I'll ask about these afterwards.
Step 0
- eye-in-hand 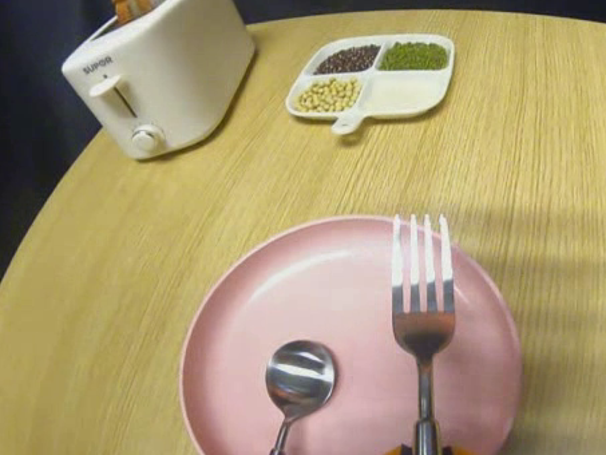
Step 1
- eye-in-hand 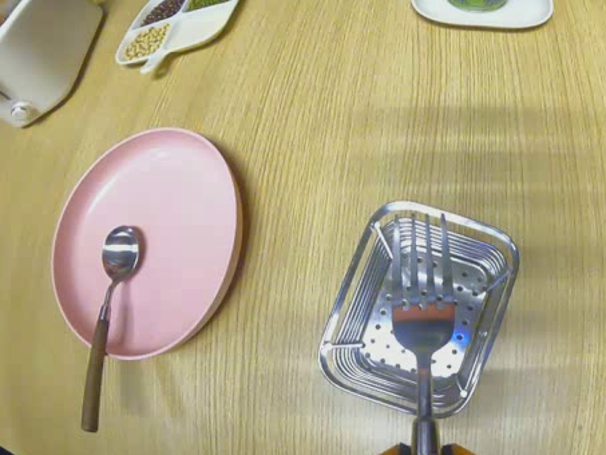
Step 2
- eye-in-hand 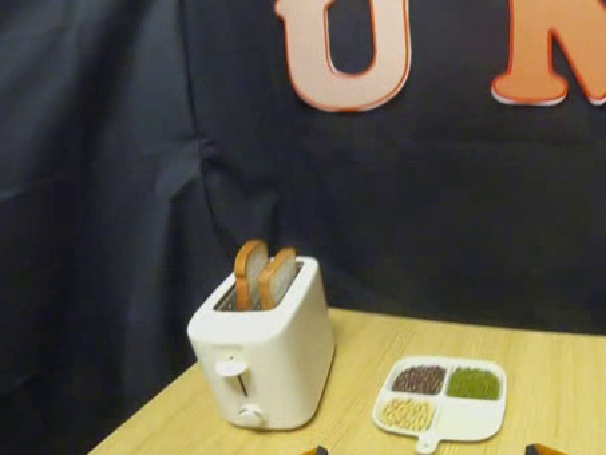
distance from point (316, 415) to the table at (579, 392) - 348 millimeters
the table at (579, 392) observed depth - 438 millimeters
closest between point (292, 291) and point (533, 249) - point (292, 291)
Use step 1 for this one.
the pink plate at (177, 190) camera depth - 375 millimeters
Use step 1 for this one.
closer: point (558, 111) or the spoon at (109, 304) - point (558, 111)
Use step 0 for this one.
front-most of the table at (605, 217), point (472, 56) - the table at (605, 217)
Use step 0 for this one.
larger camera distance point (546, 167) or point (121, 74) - point (121, 74)
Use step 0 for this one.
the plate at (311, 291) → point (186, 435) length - 151 millimeters
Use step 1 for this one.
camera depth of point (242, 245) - 349 millimeters
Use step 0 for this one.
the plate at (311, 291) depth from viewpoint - 293 millimeters
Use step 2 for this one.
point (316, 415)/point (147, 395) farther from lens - point (147, 395)
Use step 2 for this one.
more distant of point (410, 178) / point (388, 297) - point (388, 297)
